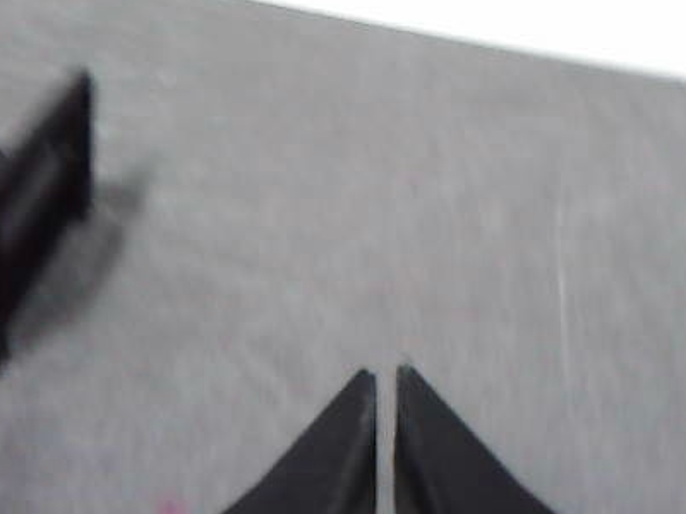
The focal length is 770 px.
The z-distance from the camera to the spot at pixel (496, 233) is 442 mm.
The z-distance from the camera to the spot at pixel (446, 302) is 383 mm.
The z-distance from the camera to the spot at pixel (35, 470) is 273 mm.
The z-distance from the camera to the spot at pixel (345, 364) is 337 mm.
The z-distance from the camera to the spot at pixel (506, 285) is 403 mm.
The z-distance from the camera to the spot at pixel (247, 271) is 377 mm.
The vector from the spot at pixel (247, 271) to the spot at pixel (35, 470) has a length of 136 mm.
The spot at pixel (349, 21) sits 690 mm from the camera.
